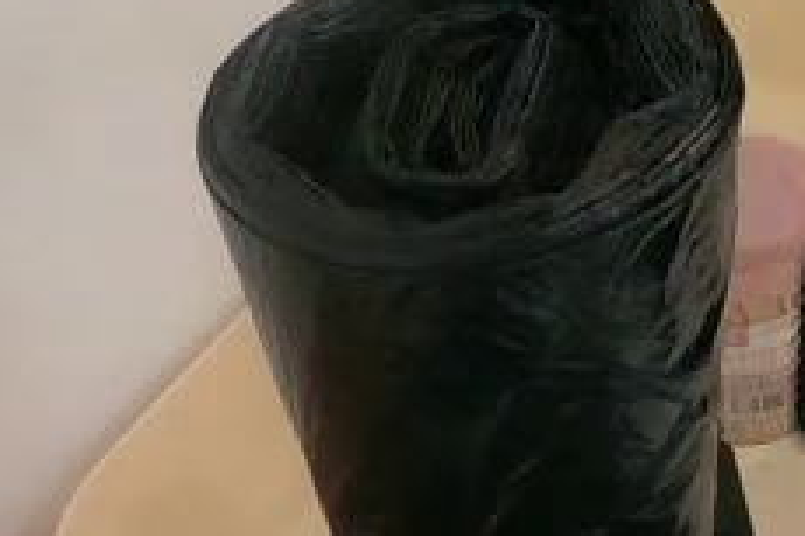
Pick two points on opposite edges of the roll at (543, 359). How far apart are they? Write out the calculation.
Real size ~ 4.0 cm
Edge pixels: (271, 359), (719, 359)
Size in pixels = 719 - 271 = 448 px
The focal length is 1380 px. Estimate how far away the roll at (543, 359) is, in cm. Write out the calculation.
Distance = focal length * real size / size in pixels = 1380 * 4.0 / 448 = 12.3 cm
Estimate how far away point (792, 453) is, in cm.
42.2
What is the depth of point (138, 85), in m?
0.33
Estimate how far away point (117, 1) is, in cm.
31.7
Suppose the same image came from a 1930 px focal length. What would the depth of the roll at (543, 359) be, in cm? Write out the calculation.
Distance = focal length * real size / size in pixels = 1930 * 4.0 / 448 = 17.2 cm
